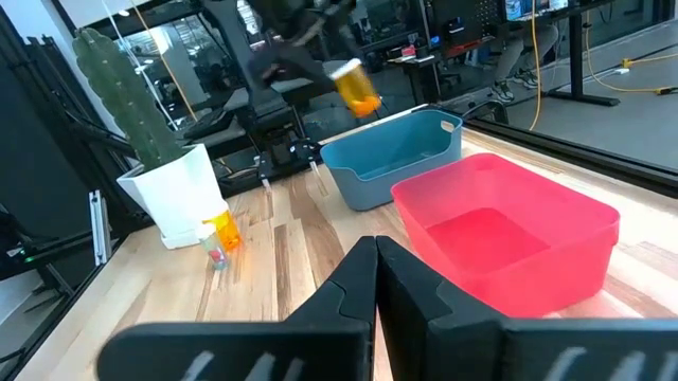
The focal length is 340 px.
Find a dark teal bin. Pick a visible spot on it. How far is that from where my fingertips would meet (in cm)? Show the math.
Where the fingertips would meet: at (380, 249), depth ≈ 10.9 cm
Dark teal bin: at (410, 144), depth ≈ 61.1 cm
Forward = object depth - fingertip depth = 61.1 - 10.9 = 50.2 cm
Right of the fingertips ≈ 10.2 cm
Down from the fingertips ≈ -10.1 cm
Straight-line distance = √(forward² + right² + down²) = √(50.2² + 10.2² + (-10.1)²) = 52.2 cm
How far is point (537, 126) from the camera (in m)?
2.71
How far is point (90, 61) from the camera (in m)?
0.50
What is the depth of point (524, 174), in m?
0.35
